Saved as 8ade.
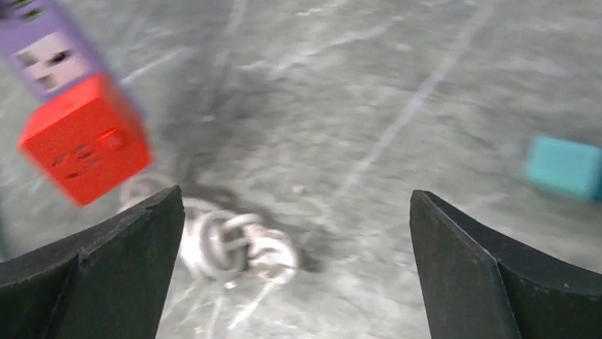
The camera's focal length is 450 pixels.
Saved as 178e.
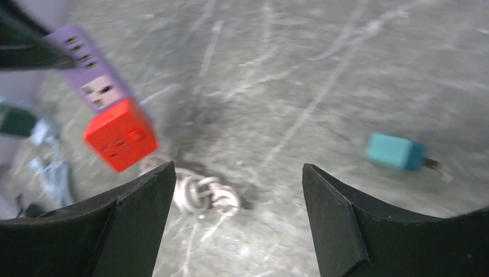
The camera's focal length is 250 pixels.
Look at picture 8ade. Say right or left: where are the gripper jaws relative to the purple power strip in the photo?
right
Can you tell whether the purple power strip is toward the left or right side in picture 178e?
left
